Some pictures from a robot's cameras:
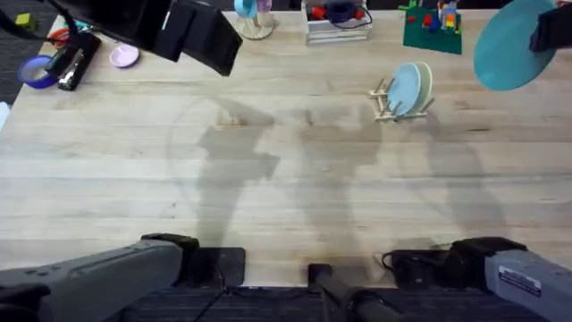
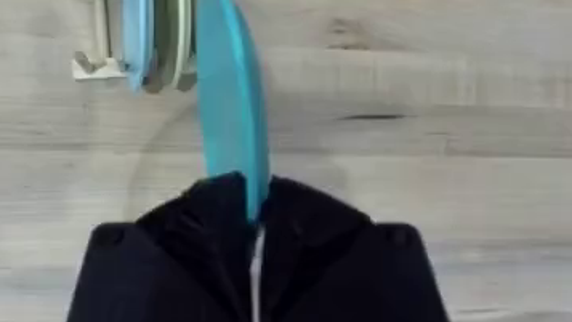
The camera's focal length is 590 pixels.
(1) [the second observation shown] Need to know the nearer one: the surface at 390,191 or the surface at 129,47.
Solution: the surface at 129,47
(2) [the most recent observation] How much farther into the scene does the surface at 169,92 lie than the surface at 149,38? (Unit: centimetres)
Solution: 10.6 cm
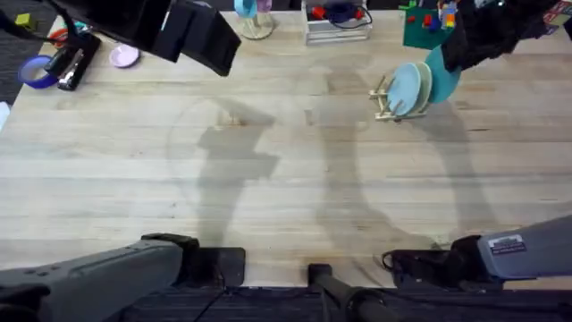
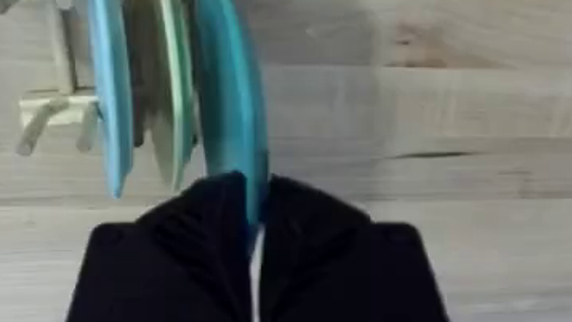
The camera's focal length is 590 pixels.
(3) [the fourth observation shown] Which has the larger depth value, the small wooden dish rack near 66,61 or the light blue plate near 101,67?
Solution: the small wooden dish rack
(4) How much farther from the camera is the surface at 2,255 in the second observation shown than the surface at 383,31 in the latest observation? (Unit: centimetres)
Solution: 10.5 cm
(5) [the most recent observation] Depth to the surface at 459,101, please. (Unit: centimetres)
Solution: 37.7 cm
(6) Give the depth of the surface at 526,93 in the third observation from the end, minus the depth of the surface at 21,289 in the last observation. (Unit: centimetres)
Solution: 17.8 cm
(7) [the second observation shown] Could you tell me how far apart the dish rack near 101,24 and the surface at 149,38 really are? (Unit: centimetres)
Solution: 10.8 cm
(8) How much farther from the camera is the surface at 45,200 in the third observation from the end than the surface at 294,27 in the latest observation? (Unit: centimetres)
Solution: 12.2 cm
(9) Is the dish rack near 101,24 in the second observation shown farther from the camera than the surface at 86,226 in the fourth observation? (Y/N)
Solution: Y
